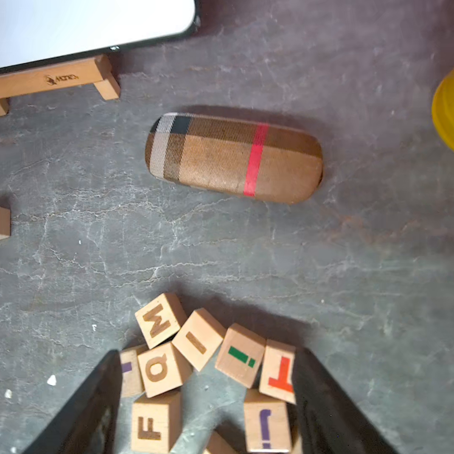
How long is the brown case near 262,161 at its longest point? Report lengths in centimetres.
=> 15.9
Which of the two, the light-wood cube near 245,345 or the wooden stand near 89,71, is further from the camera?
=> wooden stand
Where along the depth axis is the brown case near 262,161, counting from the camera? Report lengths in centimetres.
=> 23.5
